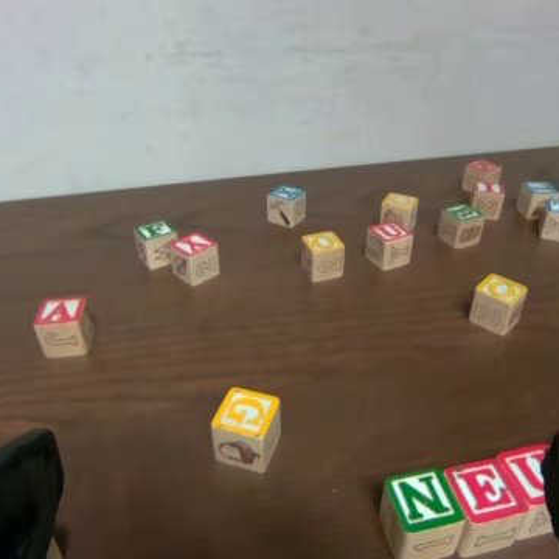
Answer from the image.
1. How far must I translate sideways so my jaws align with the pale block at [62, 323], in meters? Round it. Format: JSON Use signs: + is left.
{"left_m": 0.16}
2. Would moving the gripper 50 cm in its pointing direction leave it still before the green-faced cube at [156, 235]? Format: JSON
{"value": false}
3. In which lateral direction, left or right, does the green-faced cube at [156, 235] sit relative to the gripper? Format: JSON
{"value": "left"}
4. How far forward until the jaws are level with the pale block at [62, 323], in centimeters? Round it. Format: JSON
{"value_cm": 22}
